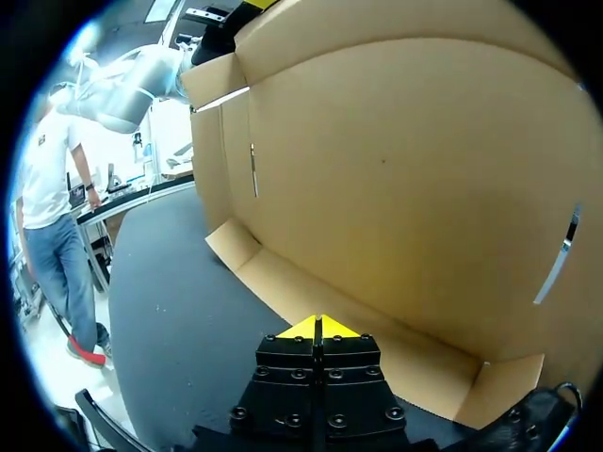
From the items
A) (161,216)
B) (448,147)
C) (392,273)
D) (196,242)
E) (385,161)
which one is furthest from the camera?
(161,216)

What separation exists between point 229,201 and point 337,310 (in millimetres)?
161

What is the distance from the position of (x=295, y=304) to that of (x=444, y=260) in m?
0.099

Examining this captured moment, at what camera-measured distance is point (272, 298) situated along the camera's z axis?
0.139 meters

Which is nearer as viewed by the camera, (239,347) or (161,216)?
(239,347)

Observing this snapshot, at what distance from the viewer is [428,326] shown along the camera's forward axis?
10.0 cm

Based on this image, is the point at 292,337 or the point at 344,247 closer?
the point at 292,337

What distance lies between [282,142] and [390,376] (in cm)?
16.1

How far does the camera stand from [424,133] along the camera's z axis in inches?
2.61

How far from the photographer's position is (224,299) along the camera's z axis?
0.438ft

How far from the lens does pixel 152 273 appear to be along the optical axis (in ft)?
0.488

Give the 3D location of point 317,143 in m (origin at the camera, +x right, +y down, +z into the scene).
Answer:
(0.001, -0.057, 0.106)

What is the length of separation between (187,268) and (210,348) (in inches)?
3.94

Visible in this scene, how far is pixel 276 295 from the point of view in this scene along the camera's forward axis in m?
0.142

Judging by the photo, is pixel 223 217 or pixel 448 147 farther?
pixel 223 217

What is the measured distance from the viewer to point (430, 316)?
0.098m

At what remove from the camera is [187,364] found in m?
0.080

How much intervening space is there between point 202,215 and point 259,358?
29.6 centimetres

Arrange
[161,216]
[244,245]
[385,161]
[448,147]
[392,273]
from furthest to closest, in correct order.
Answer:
[161,216] → [244,245] → [392,273] → [385,161] → [448,147]

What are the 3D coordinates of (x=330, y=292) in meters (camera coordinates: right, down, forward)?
(0.011, 0.038, 0.144)

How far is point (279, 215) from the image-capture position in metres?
0.156

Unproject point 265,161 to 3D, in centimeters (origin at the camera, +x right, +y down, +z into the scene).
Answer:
(-3.9, -6.2, 14.2)

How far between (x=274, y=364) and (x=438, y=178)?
0.346 feet
